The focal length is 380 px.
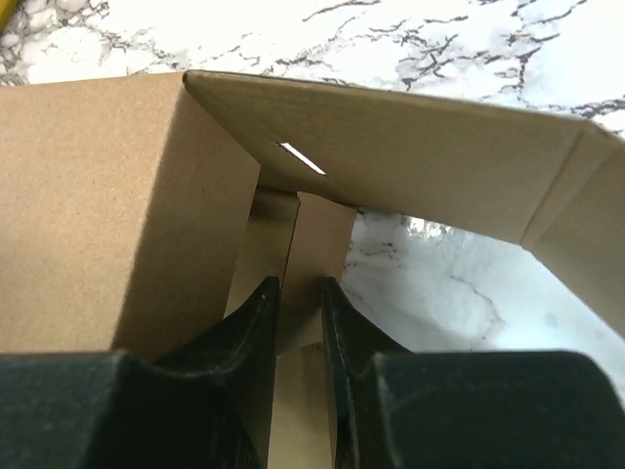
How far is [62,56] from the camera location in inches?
10.33

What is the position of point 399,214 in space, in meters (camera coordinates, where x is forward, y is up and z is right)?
(0.150, 0.009, 0.033)

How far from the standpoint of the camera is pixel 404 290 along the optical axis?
0.15 m

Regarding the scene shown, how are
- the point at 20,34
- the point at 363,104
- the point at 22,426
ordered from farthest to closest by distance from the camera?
1. the point at 20,34
2. the point at 363,104
3. the point at 22,426

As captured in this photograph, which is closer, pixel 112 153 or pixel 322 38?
pixel 112 153

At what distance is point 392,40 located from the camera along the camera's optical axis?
0.16 m

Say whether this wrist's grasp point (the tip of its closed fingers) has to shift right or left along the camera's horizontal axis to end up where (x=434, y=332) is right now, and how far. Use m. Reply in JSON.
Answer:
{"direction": "right", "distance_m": 0.050}

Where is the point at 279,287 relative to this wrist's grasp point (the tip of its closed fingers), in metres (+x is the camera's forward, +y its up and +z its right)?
(-0.011, 0.001, -0.007)

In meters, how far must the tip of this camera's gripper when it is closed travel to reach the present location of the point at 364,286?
0.03

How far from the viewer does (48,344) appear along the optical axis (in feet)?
0.26

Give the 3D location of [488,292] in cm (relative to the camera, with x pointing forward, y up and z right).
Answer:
(13.5, -2.0, 6.1)

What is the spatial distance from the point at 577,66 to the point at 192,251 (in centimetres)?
13.9

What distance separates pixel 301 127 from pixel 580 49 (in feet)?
0.36

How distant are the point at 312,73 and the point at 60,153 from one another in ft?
0.39

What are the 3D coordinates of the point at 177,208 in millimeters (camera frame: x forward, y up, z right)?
(83, 6, -30)

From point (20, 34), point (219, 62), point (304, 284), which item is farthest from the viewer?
point (20, 34)

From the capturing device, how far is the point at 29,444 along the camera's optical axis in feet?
0.10

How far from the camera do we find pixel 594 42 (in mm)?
128

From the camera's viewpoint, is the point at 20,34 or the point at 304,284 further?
the point at 20,34

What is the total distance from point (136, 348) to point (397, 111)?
0.07 metres

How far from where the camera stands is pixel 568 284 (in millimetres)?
121

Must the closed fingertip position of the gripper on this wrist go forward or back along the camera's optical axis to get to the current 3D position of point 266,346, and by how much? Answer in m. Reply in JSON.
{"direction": "back", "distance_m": 0.036}

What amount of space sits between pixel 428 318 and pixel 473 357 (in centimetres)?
11.5

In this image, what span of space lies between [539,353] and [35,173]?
10.4 cm

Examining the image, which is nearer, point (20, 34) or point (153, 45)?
point (153, 45)

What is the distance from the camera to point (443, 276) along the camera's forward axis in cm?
14.2

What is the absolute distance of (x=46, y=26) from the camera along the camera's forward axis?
0.897ft
